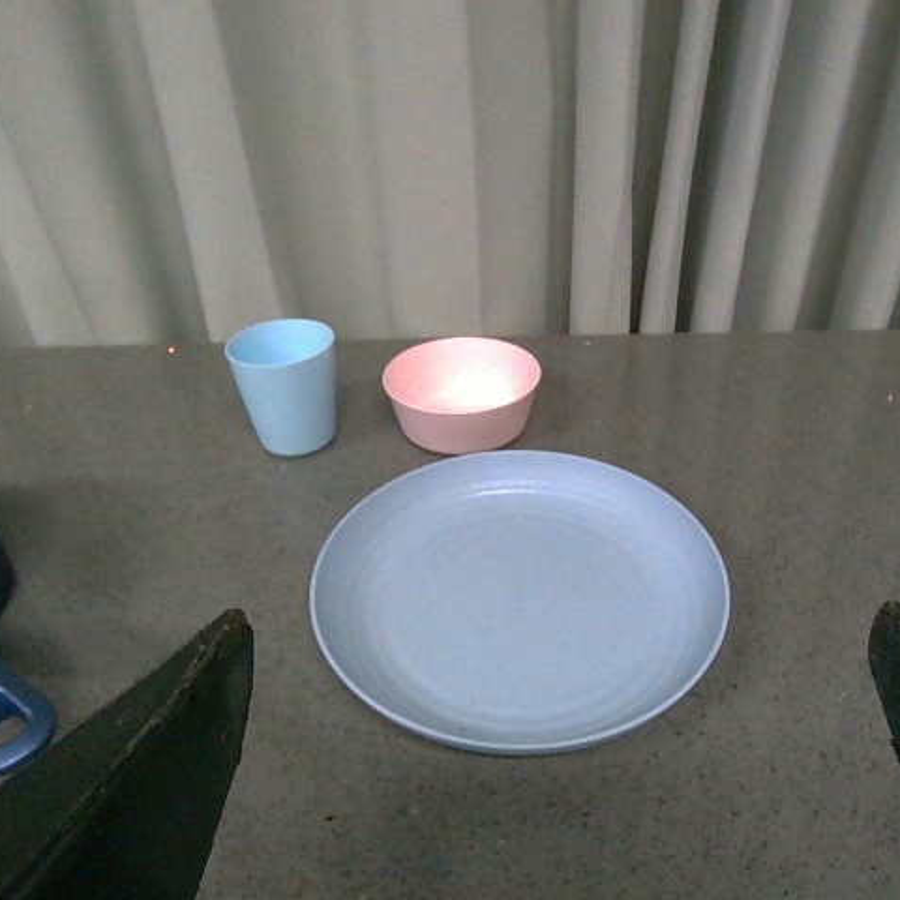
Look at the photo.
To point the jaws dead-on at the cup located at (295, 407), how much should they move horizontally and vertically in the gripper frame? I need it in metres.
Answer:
left: 0.149 metres and down: 0.159 metres
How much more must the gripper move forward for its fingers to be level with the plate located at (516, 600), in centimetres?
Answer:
approx. 24.1 centimetres
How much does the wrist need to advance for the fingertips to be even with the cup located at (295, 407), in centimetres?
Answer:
approx. 38.9 centimetres
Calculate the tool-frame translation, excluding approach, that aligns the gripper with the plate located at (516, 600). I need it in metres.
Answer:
right: 0.002 metres and down: 0.204 metres
